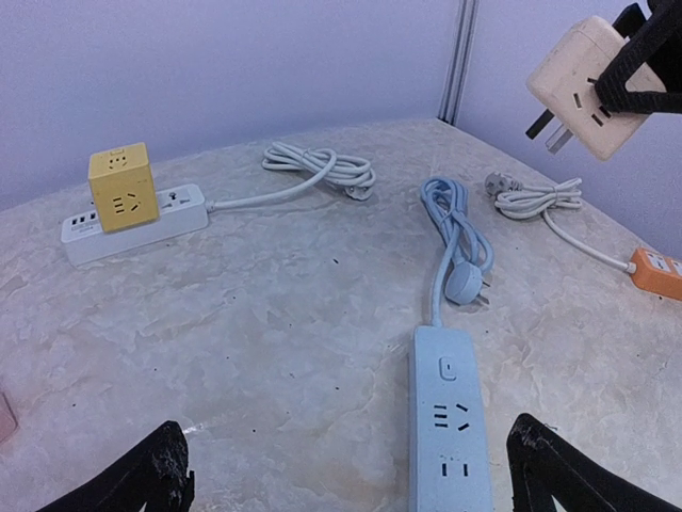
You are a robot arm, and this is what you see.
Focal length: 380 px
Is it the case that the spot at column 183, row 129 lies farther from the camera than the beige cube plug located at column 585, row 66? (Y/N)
Y
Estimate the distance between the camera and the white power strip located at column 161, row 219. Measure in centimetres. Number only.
34.6
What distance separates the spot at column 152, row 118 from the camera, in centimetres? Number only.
48.4
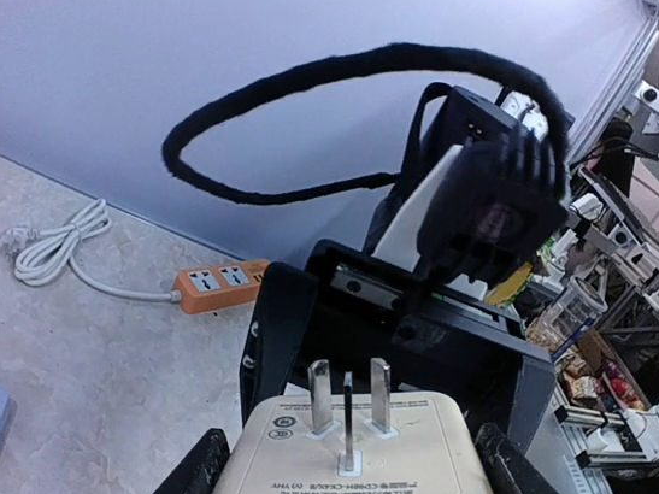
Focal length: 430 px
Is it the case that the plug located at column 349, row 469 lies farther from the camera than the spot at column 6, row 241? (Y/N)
N
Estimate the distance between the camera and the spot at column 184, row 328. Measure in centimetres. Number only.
48.3
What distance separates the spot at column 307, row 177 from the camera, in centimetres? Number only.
66.2
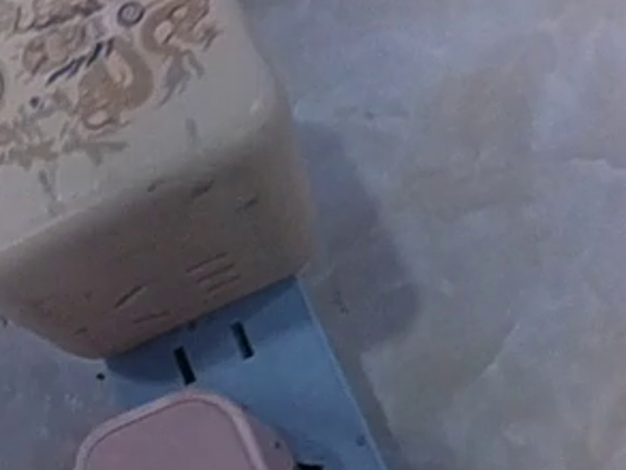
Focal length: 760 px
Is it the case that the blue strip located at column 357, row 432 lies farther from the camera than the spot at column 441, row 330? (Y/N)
N
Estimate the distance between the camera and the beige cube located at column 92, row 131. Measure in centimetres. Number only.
10.0
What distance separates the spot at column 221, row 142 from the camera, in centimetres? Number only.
9.9
